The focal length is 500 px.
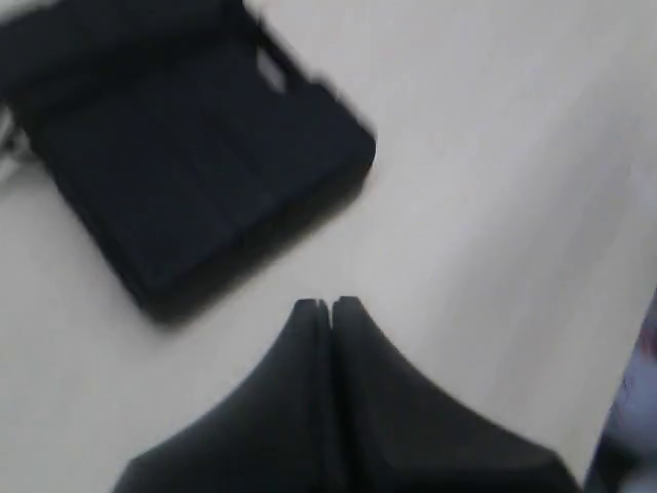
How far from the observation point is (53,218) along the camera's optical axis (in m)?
0.421

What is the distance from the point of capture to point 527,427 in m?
0.365

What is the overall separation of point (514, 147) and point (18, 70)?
0.437 m

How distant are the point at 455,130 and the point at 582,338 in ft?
0.726

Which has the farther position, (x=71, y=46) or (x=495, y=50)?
(x=495, y=50)

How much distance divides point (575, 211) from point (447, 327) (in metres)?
0.175

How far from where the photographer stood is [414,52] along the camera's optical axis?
21.70 inches

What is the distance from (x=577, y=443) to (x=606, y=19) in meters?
0.493

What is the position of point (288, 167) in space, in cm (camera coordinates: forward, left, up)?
(38.1, 2.8, 4.2)

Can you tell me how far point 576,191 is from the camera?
478 millimetres

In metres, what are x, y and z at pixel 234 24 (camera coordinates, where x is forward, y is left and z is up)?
(0.453, 0.082, 0.178)

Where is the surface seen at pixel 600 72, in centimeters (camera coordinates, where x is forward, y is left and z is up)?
(56.1, -30.0, 16.6)

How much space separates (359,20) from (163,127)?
0.947 feet

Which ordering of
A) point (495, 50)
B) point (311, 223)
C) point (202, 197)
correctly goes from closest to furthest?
point (202, 197) → point (311, 223) → point (495, 50)

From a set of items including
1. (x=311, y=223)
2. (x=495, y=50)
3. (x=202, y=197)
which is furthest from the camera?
(x=495, y=50)

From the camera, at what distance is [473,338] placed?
0.397 m

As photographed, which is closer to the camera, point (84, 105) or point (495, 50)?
point (84, 105)

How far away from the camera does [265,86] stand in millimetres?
420

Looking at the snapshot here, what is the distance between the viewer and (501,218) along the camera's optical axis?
0.457 m

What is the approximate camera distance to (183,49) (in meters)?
0.431

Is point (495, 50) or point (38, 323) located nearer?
point (38, 323)

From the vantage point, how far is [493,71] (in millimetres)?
547

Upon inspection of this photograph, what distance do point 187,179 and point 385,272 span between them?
17.5 cm
